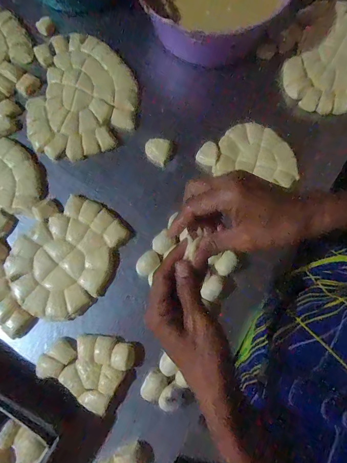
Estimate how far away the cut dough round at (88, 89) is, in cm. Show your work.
Edge pixels: (78, 33), (78, 160)
True size ≈ 24.5 cm
Apparent size = 160 - 33 = 127 px
Focal length ≈ 300 px
Distance from the camera = focal length × true size / apparent size = 300 × 24.5 / 127 = 57.9 cm
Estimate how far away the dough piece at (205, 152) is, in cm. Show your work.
Edge pixels: (209, 140), (209, 167)
True size ≈ 4.9 cm
Apparent size = 167 - 140 = 27 px
Distance from the camera = focal length × true size / apparent size = 300 × 4.9 / 27 = 54.4 cm
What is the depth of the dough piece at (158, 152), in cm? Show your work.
Edge pixels: (159, 138), (159, 167)
True size ≈ 5.5 cm
Apparent size = 167 - 138 = 29 px
Distance from the camera = focal length × true size / apparent size = 300 × 5.5 / 29 = 56.9 cm
